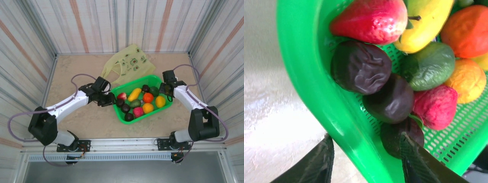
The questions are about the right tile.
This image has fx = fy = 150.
- Can you estimate how far the red fruit near (368, 19) is from the surface at (323, 166)?
[a] 0.110 m
[b] 0.039 m
[c] 0.066 m
- [a]
- How far apart are the surface at (477, 10) and the surface at (362, 25) in real space, point to point?
[a] 0.101 m
[b] 0.176 m
- [b]
- Depth estimate for the surface at (274, 170), please.
[a] 0.064 m
[b] 0.167 m
[c] 0.104 m
[d] 0.269 m
- [b]
